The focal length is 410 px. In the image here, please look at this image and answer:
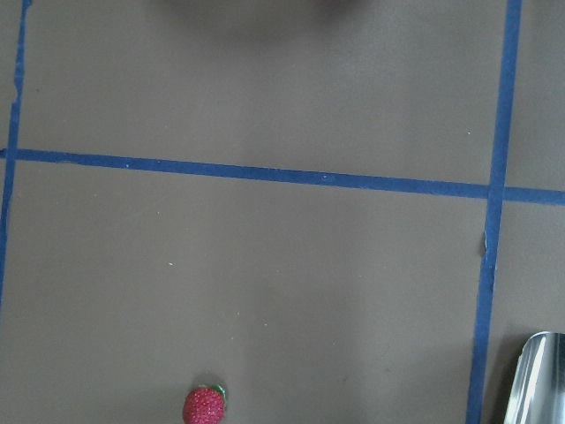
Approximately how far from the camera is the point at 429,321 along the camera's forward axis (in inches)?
11.99

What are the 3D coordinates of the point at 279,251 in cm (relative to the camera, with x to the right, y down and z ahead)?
(-0.3, 3.2, 32.2)

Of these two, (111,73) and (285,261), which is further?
(111,73)

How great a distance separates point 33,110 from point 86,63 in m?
0.07

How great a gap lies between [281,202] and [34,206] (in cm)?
21.8

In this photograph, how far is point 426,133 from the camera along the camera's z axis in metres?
0.30

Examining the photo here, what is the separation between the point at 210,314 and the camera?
1.086 ft

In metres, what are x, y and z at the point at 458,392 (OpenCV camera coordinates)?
(0.129, 0.135, 0.301)

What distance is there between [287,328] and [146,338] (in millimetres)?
119

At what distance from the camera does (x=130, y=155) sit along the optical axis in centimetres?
34.2

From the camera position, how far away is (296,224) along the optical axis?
1.051 ft

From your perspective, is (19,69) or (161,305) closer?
(161,305)

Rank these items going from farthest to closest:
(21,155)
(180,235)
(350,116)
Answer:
1. (21,155)
2. (180,235)
3. (350,116)

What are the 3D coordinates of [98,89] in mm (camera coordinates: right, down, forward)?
(-158, -103, 347)

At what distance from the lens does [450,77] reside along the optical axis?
0.30m

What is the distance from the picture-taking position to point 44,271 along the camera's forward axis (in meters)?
0.35

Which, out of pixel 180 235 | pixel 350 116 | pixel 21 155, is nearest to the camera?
pixel 350 116

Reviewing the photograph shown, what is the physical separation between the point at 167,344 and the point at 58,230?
0.14 metres

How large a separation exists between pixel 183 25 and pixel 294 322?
0.26 meters

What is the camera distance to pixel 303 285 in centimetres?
31.9

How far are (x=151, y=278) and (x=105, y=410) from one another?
12.0 cm

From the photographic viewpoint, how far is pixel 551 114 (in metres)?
0.29

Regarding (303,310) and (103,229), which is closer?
(303,310)
